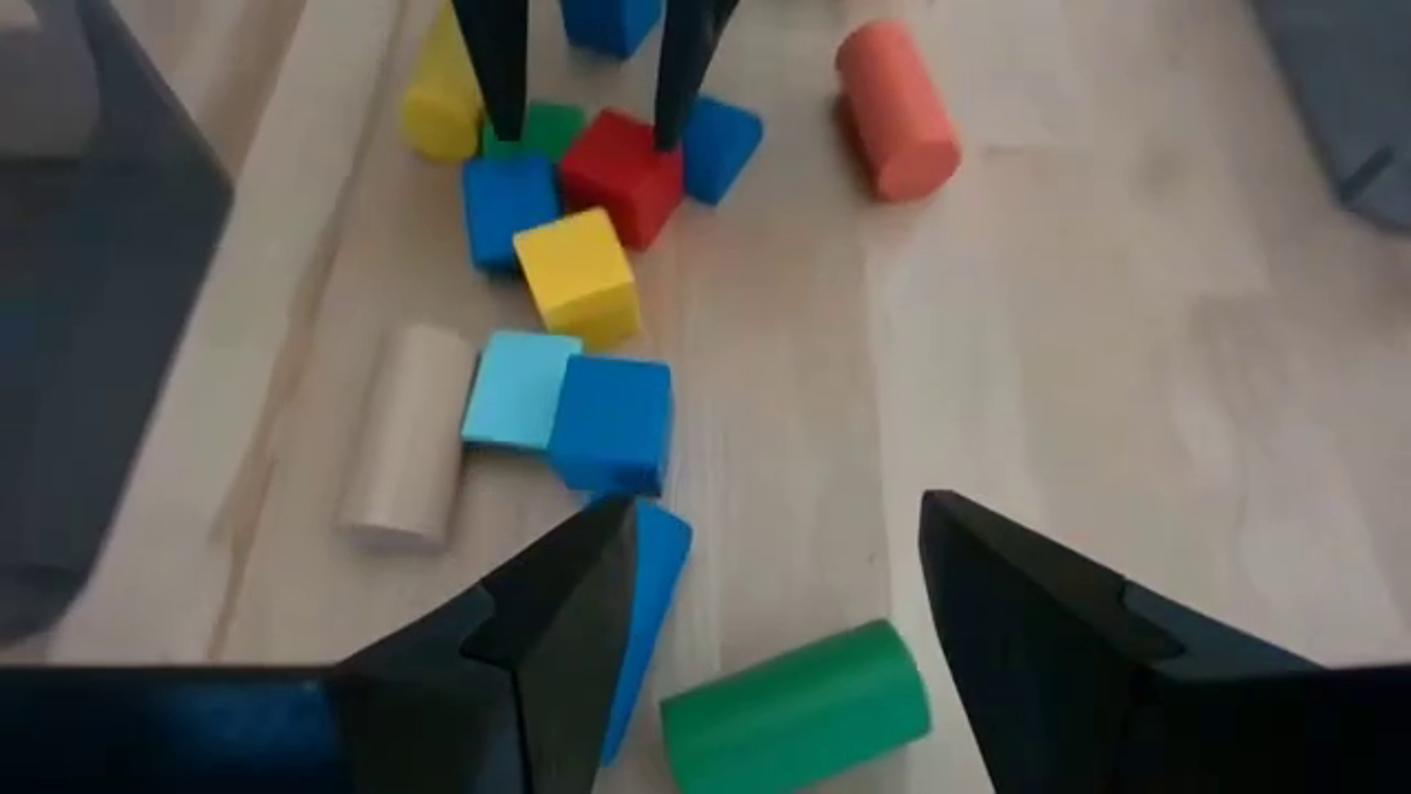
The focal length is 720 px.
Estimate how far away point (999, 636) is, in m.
0.081
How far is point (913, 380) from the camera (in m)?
0.229
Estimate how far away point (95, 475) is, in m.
0.207
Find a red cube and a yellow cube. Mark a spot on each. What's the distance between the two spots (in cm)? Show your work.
Red cube: pixel (620, 177), depth ≈ 23.0 cm
Yellow cube: pixel (576, 265), depth ≈ 21.3 cm
Difference across the image ≈ 3.3 cm
Depth difference = 23.0 − 21.3 = 1.7 cm
Total distance = √(difference across the image² + depth difference²) = √(3.3² + 1.7²) = 3.7 cm
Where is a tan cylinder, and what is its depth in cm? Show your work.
Pixel: (404, 477)
Opposite edges: (362, 427), (461, 450)
Apparent span = √((461 − 362)² + (450 − 427)²) = 102 px
Physical span ≈ 2.7 cm
Distance from the camera = focal length × physical span / apparent span = 720 × 2.7 / 102 = 19.1 cm
